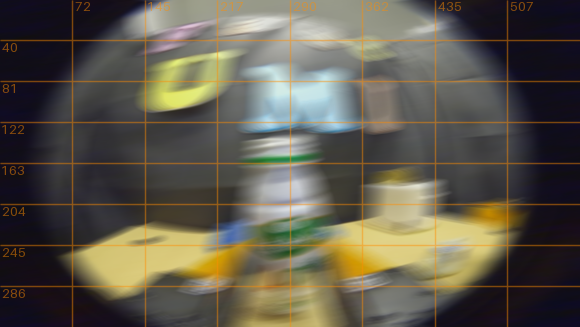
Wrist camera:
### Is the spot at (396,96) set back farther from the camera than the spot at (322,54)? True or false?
True.

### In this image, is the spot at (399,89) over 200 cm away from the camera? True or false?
False.

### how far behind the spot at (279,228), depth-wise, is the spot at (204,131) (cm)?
39.4

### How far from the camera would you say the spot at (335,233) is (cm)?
44.9

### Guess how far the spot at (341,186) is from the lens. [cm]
55.9

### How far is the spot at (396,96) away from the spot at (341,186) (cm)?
68.7

